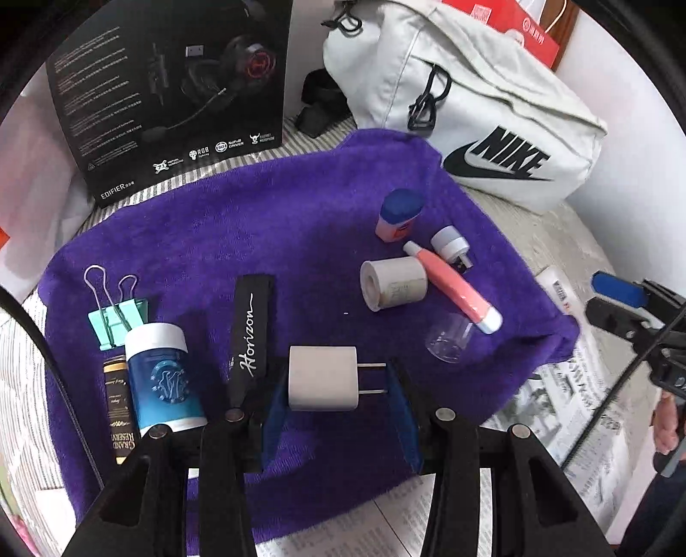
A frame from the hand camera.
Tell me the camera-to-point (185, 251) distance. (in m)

0.163m

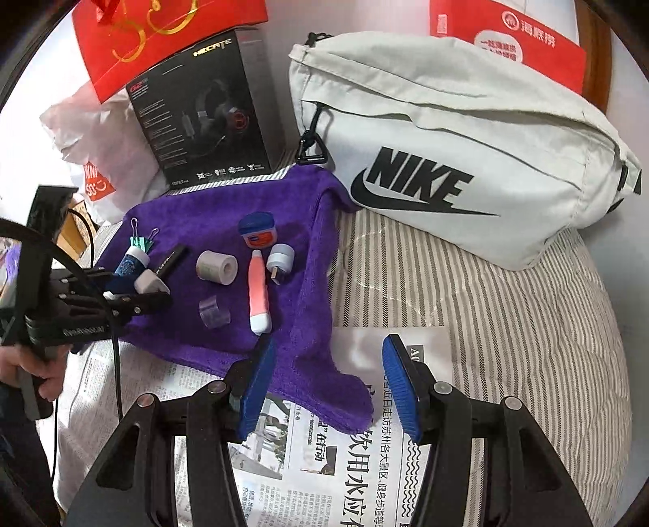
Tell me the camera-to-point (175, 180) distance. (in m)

0.364m

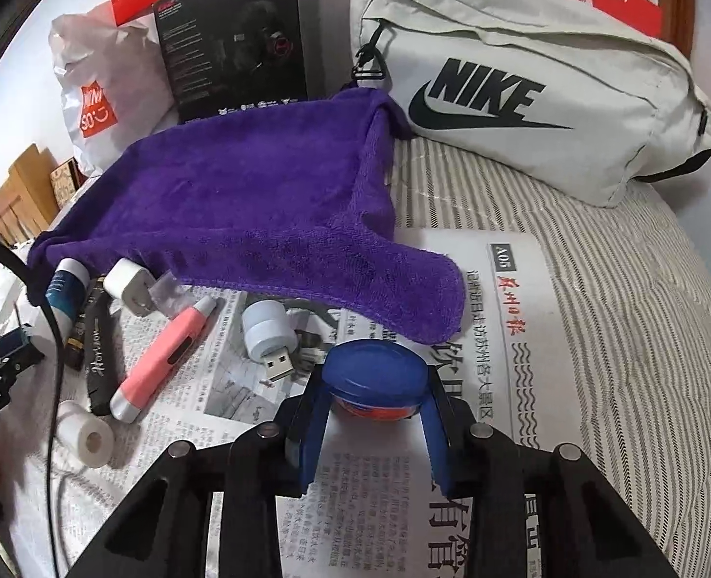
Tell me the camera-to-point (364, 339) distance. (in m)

0.107m

